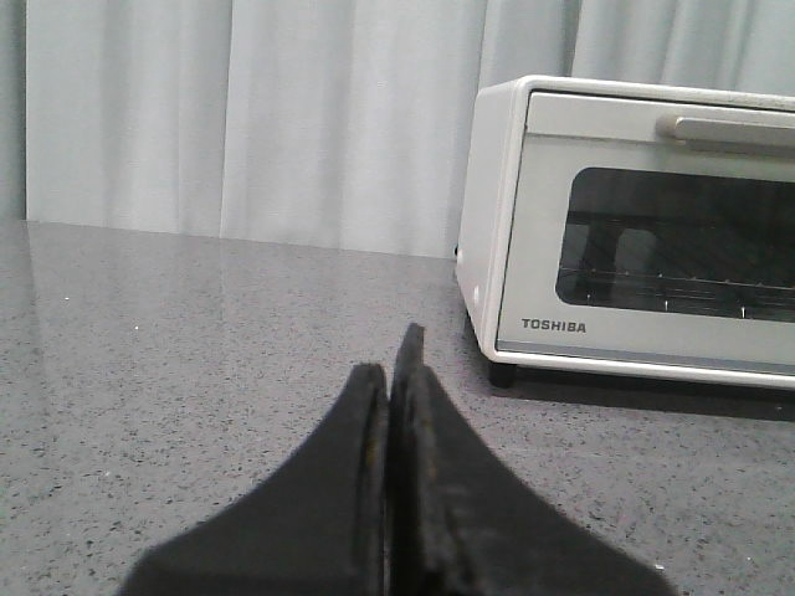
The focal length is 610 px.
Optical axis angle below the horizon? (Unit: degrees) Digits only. 17
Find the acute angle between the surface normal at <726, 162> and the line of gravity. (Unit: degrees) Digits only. 78
